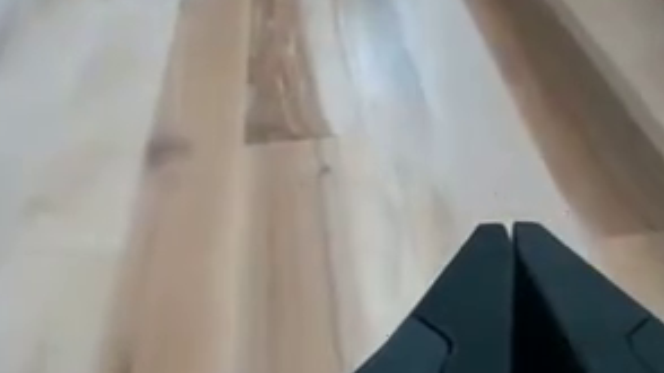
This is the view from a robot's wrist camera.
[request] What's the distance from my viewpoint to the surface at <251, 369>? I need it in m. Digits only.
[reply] 0.242
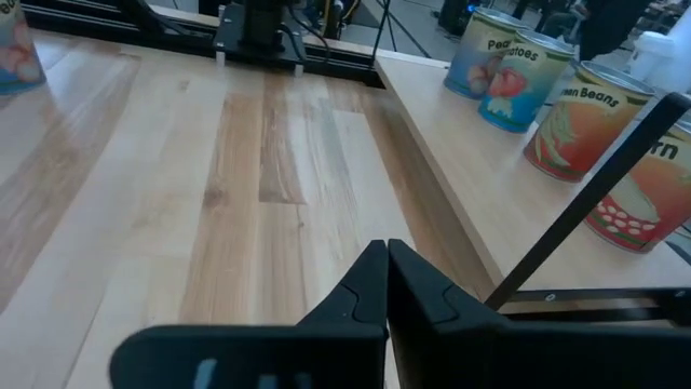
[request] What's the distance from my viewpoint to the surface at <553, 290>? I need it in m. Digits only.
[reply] 0.237
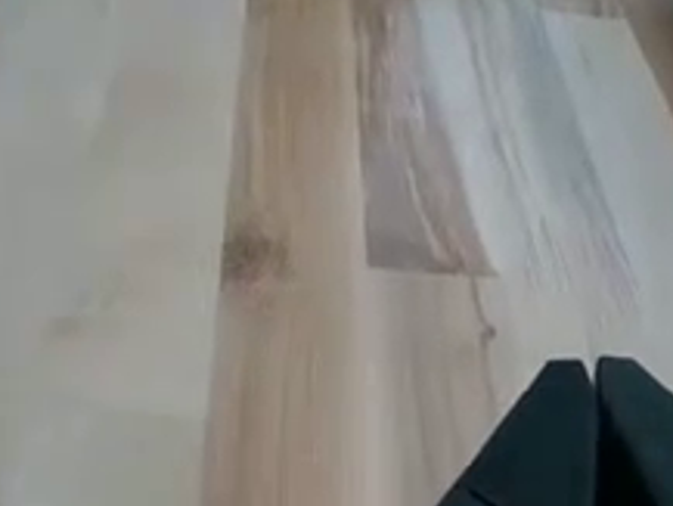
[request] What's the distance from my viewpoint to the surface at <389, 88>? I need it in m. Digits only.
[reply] 0.389
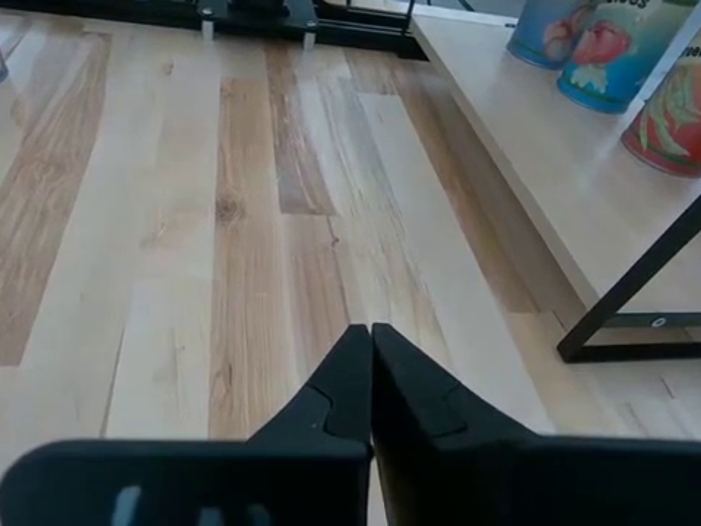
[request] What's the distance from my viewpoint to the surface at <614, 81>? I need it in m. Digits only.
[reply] 0.418
